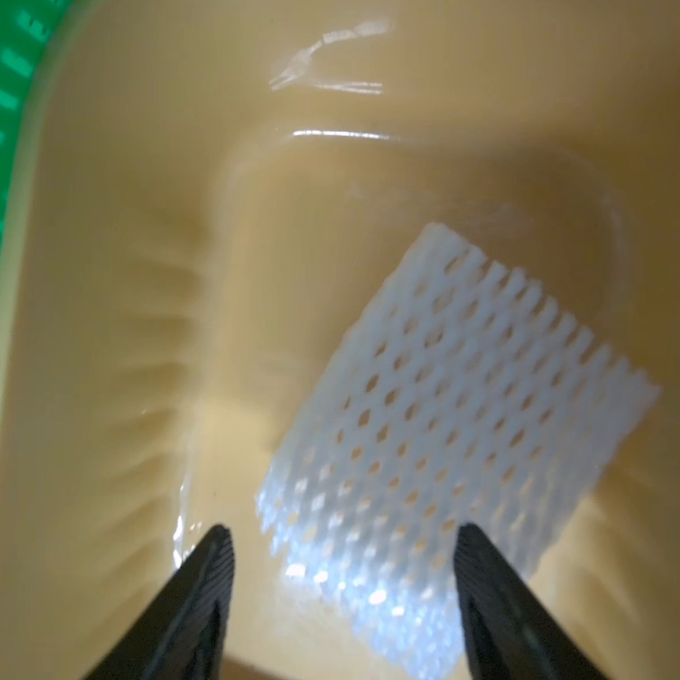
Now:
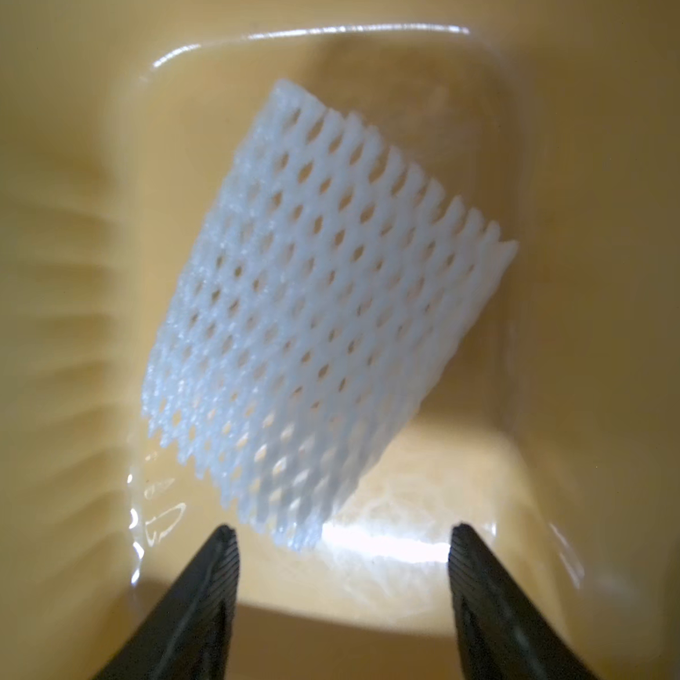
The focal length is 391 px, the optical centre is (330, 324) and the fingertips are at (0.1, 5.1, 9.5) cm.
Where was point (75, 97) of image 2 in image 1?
[200, 164]
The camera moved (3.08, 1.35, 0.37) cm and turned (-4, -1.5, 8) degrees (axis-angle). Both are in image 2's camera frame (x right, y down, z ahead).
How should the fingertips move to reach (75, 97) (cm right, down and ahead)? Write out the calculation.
Same point in image 1: (200, 164)
Lens distortion: small
Without the rotation = (200, 164) rotated by (4, 1.5, -8) degrees = (184, 153)
Shift in x = 184 − 75 = 109 px
Pixels from centre = 184 − 330 = -146 px
Depth = (focal length × move right − pixels from centre × move ahead) ÷ shift = (391 × 3.08 − (-146) × 0.37) ÷ 109 = (1204.28 − (-54.02)) ÷ 109 = 1258.3 ÷ 109 = 11.5 cm
Right of the camera ≈ -7.6 cm
Down from the camera ≈ -6.3 cm
From the fingertips = (right, down, depth) − fingertips = (-7.6, -6.3, 11.5) − (0.1, 5.1, 9.5) = (-7.7, -11.4, 2.0) cm
Between the fingers? no
